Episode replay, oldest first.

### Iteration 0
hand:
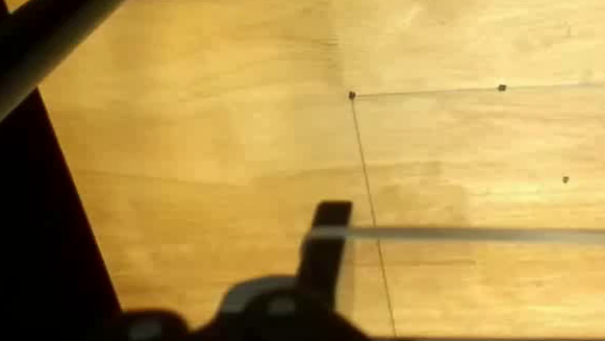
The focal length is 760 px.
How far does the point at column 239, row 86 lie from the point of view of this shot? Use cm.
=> 53.9

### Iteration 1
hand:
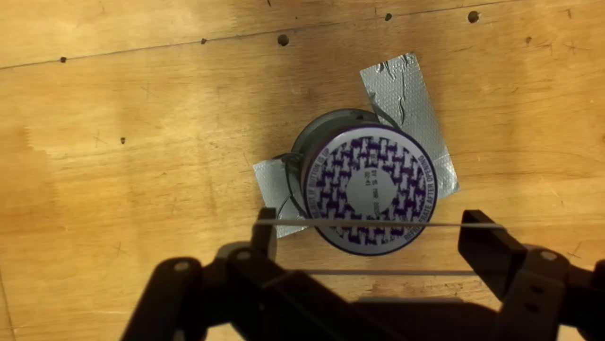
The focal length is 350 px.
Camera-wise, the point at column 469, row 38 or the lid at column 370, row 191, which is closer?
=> lid at column 370, row 191
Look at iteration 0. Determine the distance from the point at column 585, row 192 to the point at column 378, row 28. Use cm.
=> 19.4
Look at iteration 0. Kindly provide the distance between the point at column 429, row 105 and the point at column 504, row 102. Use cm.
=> 5.1

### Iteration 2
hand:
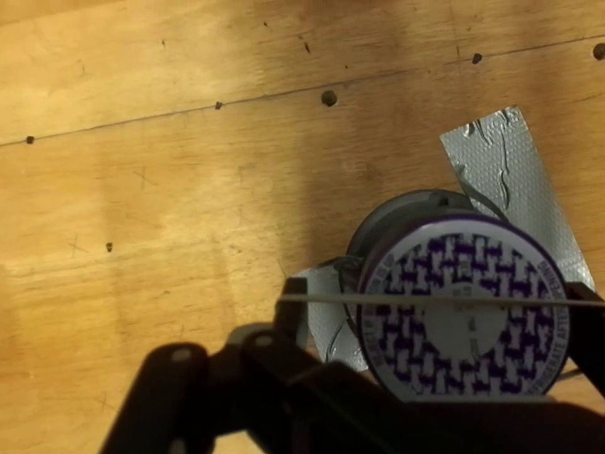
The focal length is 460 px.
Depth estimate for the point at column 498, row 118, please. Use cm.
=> 26.8

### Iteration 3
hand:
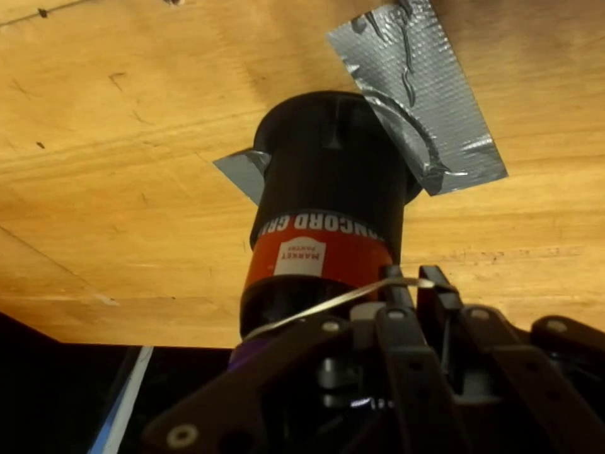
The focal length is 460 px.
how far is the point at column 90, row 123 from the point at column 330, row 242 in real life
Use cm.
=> 18.6
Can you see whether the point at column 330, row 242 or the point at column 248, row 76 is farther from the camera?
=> point at column 248, row 76
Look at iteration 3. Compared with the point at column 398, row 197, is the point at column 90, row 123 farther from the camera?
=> yes
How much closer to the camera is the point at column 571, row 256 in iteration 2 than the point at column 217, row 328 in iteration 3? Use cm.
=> 31.9
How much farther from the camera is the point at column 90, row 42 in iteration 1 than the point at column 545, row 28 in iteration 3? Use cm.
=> 11.6
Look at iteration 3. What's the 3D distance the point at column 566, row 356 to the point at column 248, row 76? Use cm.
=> 19.8
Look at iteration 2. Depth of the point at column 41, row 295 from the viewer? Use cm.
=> 32.2
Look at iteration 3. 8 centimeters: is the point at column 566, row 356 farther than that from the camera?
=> yes
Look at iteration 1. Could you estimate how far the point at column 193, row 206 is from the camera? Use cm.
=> 31.9
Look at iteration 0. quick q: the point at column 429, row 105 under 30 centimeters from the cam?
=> no
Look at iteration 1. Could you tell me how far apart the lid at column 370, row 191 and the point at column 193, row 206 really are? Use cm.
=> 20.2
